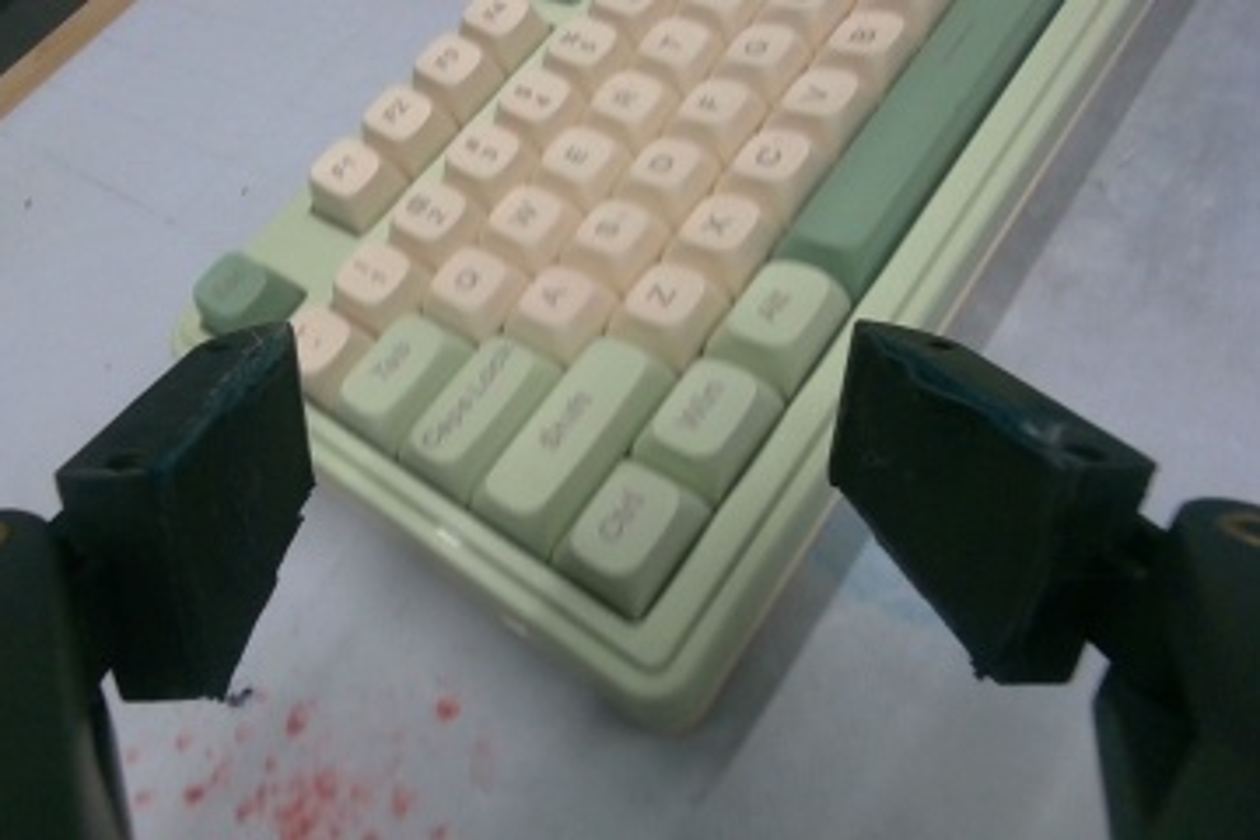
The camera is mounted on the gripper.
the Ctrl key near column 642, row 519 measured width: 1.7 centimeters.
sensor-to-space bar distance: 13.7 centimeters.
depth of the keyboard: 15.4 centimeters.
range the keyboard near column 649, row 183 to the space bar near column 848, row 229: 4.0 centimeters.
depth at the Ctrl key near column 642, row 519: 12.1 centimeters.
